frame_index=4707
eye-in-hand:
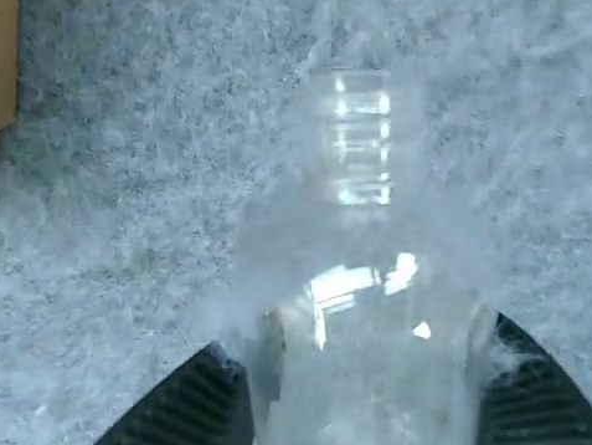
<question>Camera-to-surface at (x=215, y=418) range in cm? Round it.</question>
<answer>10 cm</answer>
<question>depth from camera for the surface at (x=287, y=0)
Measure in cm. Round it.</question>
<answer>14 cm</answer>
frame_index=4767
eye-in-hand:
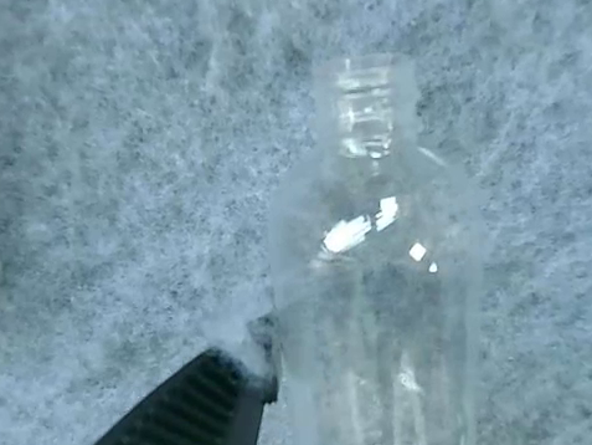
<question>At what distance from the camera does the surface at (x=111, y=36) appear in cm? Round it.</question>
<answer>11 cm</answer>
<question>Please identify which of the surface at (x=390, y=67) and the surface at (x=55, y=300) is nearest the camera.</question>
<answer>The surface at (x=390, y=67)</answer>
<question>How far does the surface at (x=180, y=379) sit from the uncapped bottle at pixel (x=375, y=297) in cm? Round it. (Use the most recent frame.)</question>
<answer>5 cm</answer>
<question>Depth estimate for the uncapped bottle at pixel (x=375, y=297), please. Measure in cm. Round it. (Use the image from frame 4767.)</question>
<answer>13 cm</answer>
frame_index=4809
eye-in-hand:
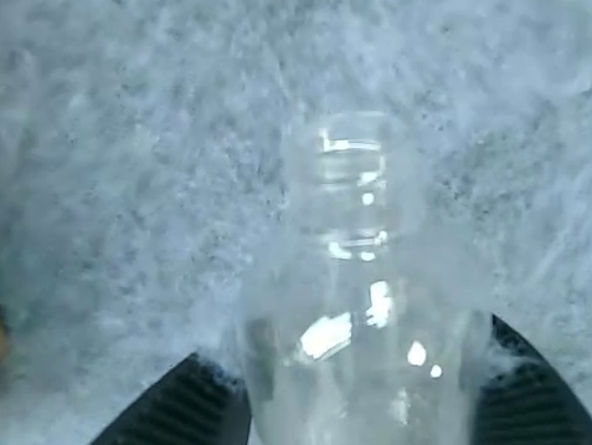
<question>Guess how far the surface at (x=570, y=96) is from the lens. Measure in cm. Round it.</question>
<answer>11 cm</answer>
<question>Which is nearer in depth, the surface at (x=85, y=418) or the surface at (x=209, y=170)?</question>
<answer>The surface at (x=209, y=170)</answer>
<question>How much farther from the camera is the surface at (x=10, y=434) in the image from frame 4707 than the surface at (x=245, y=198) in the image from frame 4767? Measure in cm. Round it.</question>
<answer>8 cm</answer>
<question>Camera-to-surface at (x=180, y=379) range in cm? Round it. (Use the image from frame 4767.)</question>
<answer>11 cm</answer>
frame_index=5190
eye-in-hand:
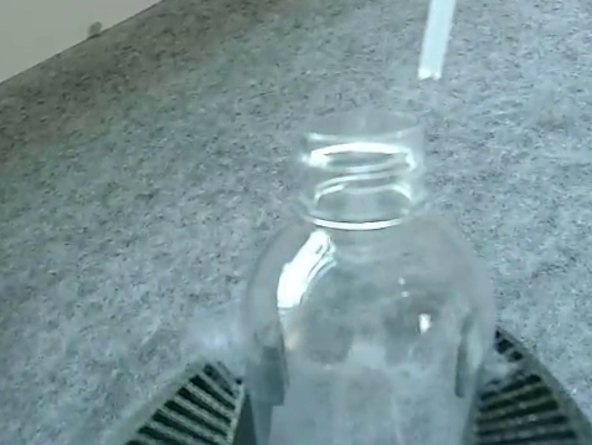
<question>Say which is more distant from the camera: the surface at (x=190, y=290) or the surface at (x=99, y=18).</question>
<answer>The surface at (x=99, y=18)</answer>
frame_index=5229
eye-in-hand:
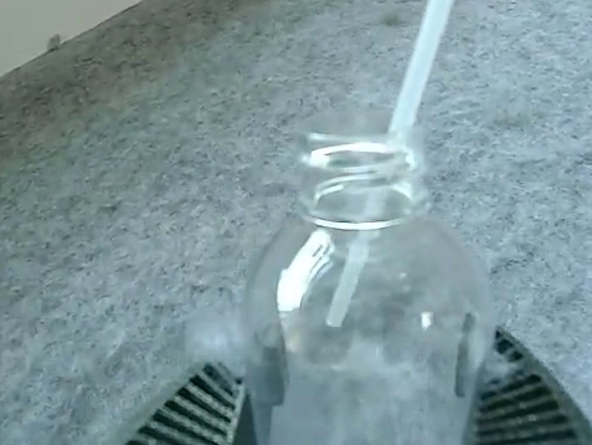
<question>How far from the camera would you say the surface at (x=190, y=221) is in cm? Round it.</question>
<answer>29 cm</answer>
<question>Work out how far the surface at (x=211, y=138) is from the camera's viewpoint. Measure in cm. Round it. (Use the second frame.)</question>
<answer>12 cm</answer>
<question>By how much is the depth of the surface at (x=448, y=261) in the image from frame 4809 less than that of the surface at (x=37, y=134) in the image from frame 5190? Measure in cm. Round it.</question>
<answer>25 cm</answer>
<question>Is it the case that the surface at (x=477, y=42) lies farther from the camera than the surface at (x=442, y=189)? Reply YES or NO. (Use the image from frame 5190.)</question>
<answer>YES</answer>
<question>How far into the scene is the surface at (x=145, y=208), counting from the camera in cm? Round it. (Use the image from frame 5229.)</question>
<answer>30 cm</answer>
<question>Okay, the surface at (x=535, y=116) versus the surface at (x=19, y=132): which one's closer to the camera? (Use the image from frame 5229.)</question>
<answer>The surface at (x=535, y=116)</answer>
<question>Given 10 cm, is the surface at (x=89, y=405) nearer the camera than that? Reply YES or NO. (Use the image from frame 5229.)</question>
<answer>NO</answer>
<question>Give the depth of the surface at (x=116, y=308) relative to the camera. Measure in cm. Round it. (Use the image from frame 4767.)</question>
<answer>14 cm</answer>
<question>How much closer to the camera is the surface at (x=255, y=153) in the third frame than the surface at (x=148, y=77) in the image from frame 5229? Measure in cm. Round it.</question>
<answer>28 cm</answer>
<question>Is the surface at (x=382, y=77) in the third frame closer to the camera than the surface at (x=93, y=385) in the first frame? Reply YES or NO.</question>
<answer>YES</answer>
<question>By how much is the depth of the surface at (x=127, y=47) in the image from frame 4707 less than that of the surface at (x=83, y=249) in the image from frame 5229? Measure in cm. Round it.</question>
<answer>14 cm</answer>
